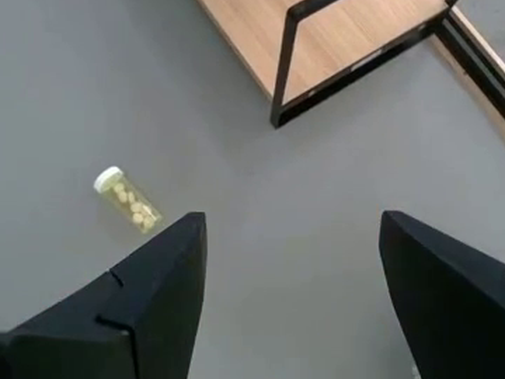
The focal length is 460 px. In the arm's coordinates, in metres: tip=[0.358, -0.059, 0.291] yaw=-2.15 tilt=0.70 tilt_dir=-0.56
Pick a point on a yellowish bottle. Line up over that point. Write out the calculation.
Yellowish bottle: pixel (115, 188)
Going straight down, the gripper lands at: (278, 296)
Error right in the picture ≈ -0.141 m
Error up in the picture ≈ 0.088 m
Picture right, in the arm's axes = (cos(yaw), sin(yaw)) = (cos(-2.15), sin(-2.15)) = (-0.547, -0.837)
Picture up, in the arm's axes = (-sin(yaw), cos(yaw)) = (0.837, -0.547)
Move = error right · picture right + error up · picture up = -0.141 · (-0.547, -0.837) + 0.088 · (0.837, -0.547) = (0.151, 0.070) m
Goal = tip + move = (0.358, -0.059) + (0.151, 0.070) = (0.509, 0.011) m
Length of the move = √(0.151² + 0.070²) = 0.166 m
Lined up before moving (within 0.02 m)? 0.166 ≥ 0.02, so no
